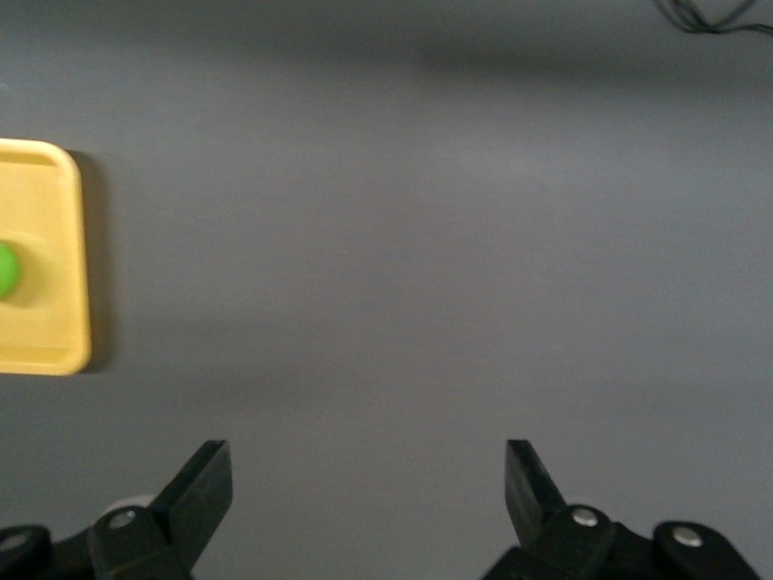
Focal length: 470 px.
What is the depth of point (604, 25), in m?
0.52
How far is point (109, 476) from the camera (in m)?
0.60
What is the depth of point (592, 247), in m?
0.56
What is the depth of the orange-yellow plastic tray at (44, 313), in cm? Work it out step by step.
Physical span ≈ 26.3 cm
Opposite edges: (45, 143), (45, 373)
Span in pixels = 373 - 143 = 230 px
Depth = focal length · physical span / span in pixels = 470 · 26.3 / 230 = 53.7 cm
